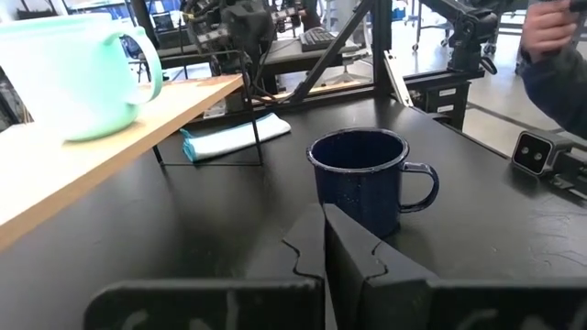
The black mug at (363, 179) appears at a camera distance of 26.1 centimeters.
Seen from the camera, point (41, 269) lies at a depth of 32.6 centimeters.
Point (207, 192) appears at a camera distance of 42.9 centimeters.
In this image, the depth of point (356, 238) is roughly 7.6 centimeters.
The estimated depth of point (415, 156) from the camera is 43.7 centimeters.
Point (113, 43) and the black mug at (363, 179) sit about 23.4 centimeters from each other.
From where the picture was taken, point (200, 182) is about 45.4 centimeters away.
